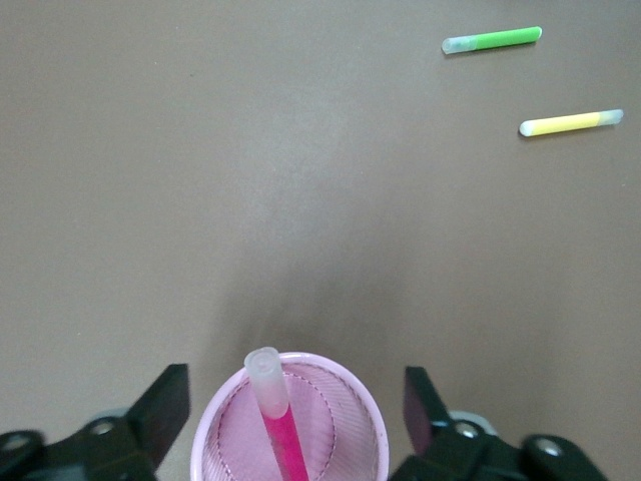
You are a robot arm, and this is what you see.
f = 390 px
> How much do the fingers need to go left or right to get in line with the pink cup (cm)?
From here, 1.9 centimeters right.
> How much do the fingers need to go left or right to get in line with the pink marker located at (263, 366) (cm)?
From here, 1.6 centimeters left.
> What's the approach-axis offset to the pink marker from the fingertips (cm)?
Looks like 0.9 centimeters.
> Determine if the end effector, advanced 10 centimeters along its pointing direction, would still be short of the pink cup. Write 1 for yes and 0 for no.
0
> Along the gripper frame's vertical axis, how far is the pink cup from where the gripper points (cm)?
Around 5.7 centimeters down, I think.
